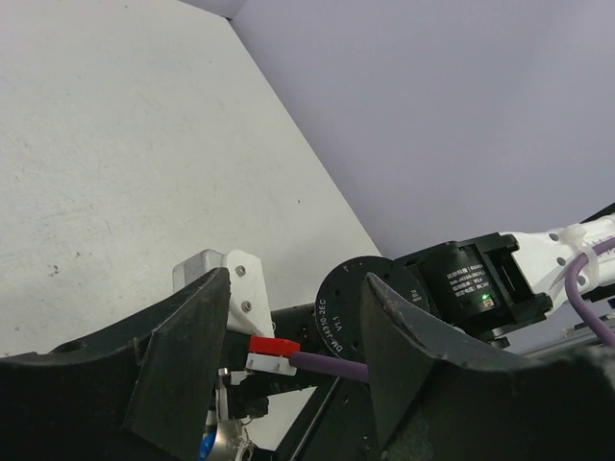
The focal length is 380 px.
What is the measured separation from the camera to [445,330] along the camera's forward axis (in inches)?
3.48

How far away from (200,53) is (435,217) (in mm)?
589

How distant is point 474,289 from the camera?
0.243m

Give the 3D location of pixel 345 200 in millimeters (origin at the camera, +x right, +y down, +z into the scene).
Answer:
(91, -78, 860)

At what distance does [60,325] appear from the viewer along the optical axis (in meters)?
0.303

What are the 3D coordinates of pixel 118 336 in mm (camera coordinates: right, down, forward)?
(-40, 22, 81)

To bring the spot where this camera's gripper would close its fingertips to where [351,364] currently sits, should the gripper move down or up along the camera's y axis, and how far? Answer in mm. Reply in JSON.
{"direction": "down", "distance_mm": 39}

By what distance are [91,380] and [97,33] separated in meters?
0.597

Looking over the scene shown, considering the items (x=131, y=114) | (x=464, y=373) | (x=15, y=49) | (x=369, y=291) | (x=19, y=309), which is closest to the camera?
(x=464, y=373)

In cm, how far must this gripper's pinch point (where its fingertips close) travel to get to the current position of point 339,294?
4.8

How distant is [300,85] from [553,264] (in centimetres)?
75.1

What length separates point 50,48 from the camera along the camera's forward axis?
0.435 meters

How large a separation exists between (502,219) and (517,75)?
0.281 metres

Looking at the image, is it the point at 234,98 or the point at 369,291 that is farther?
the point at 234,98

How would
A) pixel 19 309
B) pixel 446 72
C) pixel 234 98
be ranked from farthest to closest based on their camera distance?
pixel 446 72 → pixel 234 98 → pixel 19 309

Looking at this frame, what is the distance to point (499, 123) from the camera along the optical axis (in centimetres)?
74.2

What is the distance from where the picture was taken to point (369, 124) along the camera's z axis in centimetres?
84.8

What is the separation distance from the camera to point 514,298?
25.5cm

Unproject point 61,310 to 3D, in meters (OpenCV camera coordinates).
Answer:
(-0.202, 0.063, 0.309)

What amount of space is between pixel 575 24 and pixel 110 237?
812 millimetres

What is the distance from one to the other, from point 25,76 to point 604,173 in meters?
0.902

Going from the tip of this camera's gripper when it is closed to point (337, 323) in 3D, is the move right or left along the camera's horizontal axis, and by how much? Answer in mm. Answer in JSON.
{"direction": "right", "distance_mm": 21}

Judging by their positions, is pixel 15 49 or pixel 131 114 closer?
pixel 15 49

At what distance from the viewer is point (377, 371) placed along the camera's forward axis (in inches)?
4.31

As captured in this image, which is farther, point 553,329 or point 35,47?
point 553,329

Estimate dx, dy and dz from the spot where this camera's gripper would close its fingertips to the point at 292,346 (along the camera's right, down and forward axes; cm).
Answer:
(-0.1, 3.2, 1.8)

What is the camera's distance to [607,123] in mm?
670
